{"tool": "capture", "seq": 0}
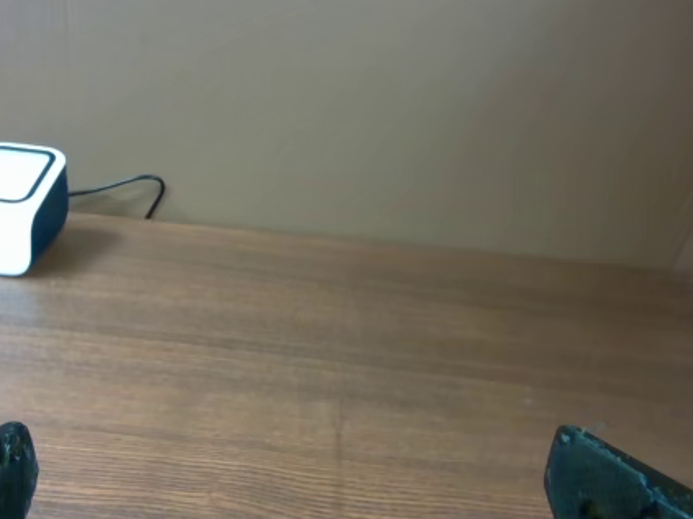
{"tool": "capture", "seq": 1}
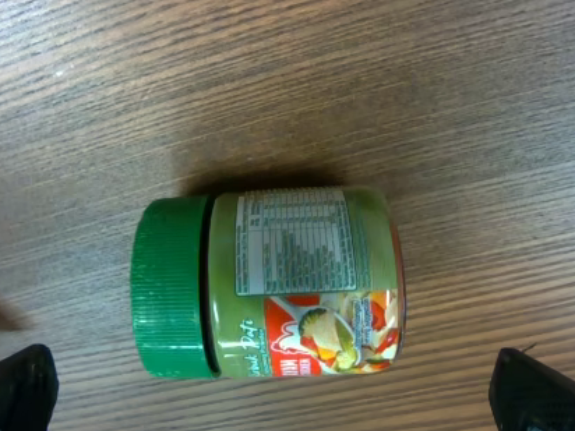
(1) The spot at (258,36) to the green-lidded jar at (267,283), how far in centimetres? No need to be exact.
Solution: 9 centimetres.
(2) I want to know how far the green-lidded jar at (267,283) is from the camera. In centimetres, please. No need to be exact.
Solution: 14 centimetres.
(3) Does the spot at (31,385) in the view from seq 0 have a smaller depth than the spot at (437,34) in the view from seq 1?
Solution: No.
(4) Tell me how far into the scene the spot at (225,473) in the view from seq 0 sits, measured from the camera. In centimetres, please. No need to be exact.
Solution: 31 centimetres.
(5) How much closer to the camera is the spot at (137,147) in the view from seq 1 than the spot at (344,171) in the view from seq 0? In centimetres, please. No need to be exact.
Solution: 44 centimetres.
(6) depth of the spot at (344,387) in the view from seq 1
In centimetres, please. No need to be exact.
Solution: 25 centimetres.
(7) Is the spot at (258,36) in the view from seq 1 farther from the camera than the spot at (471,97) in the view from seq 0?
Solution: No.
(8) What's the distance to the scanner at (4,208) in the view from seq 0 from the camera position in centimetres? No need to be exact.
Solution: 44 centimetres.
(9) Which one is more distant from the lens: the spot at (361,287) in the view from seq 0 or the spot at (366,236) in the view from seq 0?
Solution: The spot at (366,236) in the view from seq 0.
